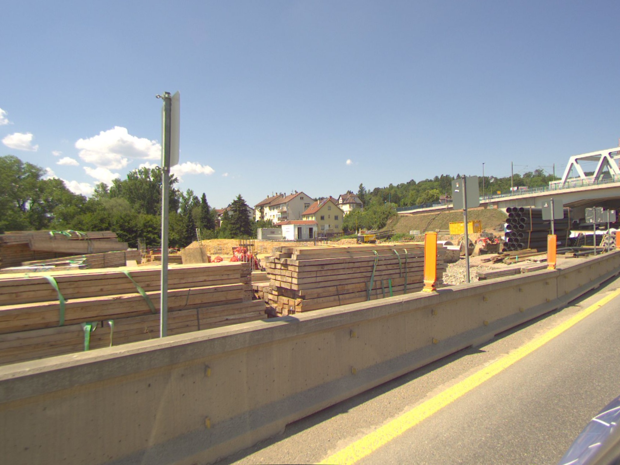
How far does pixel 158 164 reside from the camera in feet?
9.06

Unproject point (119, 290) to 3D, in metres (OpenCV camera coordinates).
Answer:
(-2.73, 0.79, 5.41)

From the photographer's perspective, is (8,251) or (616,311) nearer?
(616,311)

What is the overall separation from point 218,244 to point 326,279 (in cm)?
3614

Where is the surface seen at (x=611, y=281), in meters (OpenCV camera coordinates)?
(9.21, 1.43, 12.14)

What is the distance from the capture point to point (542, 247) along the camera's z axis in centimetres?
2333

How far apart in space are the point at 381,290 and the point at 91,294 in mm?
6148

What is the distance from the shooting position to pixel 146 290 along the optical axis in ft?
18.4

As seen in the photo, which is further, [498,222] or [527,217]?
[498,222]

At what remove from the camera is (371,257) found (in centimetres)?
894

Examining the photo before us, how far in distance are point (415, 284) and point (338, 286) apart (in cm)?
268

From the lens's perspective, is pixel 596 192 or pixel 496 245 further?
pixel 596 192

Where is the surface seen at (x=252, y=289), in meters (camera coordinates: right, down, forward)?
(-1.38, 1.31, 9.12)

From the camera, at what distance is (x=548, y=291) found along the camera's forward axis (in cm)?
770

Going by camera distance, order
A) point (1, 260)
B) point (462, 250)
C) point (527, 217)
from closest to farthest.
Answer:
point (1, 260) < point (527, 217) < point (462, 250)

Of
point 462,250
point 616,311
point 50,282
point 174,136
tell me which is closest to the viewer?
point 174,136

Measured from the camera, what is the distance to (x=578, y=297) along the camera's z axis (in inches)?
367

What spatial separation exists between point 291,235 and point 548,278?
66108 millimetres

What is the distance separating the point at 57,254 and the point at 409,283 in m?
10.9

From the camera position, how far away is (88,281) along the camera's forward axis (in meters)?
5.15

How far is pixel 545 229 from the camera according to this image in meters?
23.5

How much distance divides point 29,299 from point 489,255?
22524mm

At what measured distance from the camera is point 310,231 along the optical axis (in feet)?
251
